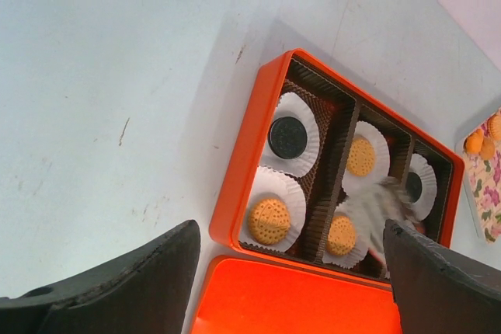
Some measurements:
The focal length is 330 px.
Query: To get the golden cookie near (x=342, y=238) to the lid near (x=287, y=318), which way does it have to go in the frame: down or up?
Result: down
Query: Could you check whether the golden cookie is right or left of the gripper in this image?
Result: right
